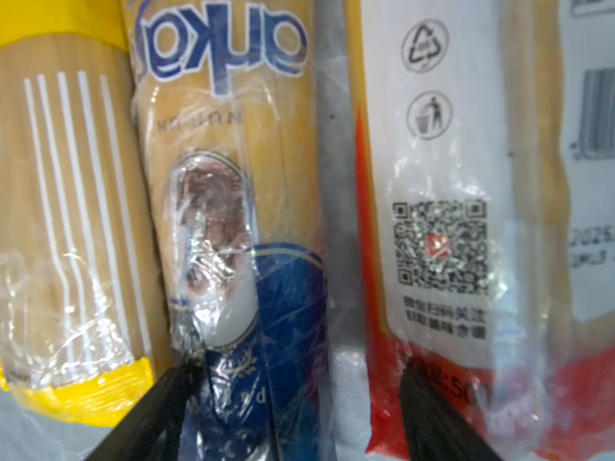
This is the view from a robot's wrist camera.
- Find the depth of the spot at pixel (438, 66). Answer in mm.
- 72 millimetres
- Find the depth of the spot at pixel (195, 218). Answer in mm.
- 89 millimetres
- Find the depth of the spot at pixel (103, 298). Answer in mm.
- 92 millimetres
